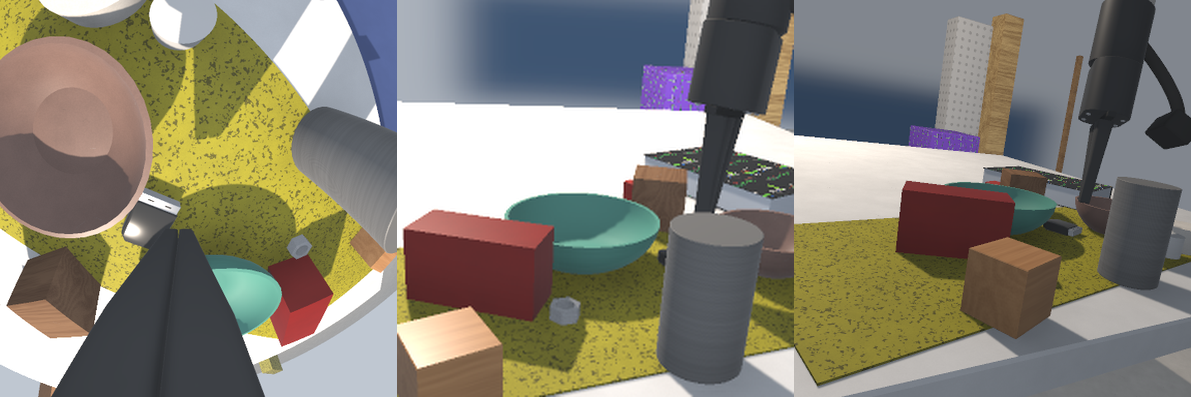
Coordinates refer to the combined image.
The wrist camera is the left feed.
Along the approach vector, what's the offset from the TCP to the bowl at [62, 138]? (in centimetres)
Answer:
~2.5 cm
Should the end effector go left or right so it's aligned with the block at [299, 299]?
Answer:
right
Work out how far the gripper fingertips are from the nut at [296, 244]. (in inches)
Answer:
~4.7 in
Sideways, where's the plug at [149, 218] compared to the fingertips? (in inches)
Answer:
left 0.8 in
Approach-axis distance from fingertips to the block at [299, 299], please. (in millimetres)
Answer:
~17 mm
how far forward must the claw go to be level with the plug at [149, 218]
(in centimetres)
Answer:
~3.0 cm
